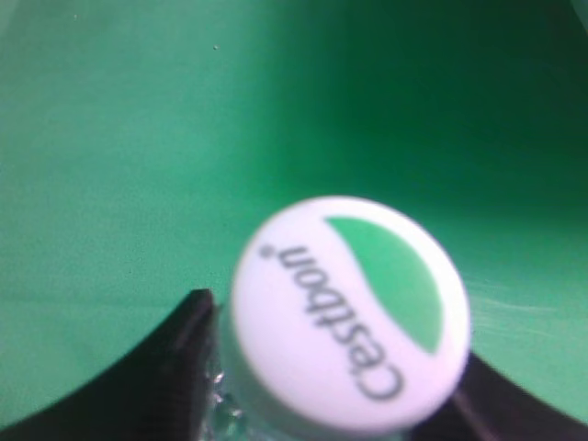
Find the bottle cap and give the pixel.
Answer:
(348, 315)

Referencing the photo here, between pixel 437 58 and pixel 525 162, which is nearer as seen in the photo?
pixel 525 162

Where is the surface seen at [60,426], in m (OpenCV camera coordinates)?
(-0.031, 0.030, 0.061)

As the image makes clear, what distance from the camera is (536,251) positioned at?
28.3 centimetres

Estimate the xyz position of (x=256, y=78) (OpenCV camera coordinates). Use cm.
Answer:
(-2.9, -10.0, 35.6)

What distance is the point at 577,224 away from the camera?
0.977 ft

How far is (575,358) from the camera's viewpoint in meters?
0.246

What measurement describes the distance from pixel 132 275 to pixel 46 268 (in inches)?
1.85

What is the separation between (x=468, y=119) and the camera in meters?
0.347

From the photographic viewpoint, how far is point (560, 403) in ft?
0.760

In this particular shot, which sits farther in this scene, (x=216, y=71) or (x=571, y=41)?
(x=571, y=41)

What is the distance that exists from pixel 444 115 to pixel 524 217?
9.8cm

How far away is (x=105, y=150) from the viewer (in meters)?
0.303

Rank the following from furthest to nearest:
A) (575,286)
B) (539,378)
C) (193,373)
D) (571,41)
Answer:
1. (571,41)
2. (575,286)
3. (539,378)
4. (193,373)

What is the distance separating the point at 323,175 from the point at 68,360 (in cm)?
18.2

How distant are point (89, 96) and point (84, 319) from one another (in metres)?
0.171

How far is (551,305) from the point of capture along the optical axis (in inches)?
10.35

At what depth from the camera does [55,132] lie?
30.8 centimetres
